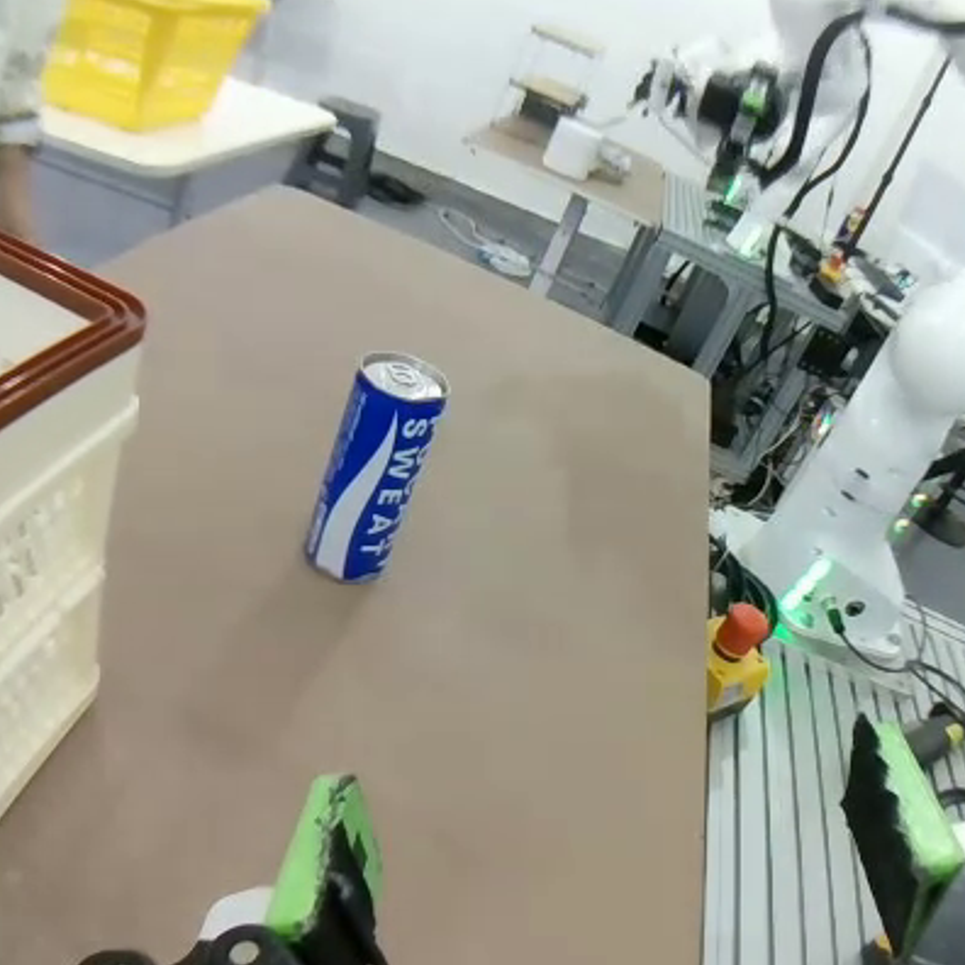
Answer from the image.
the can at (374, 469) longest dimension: 14.0 cm.
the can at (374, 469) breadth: 5.0 cm.
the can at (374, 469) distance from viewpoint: 48.3 cm.
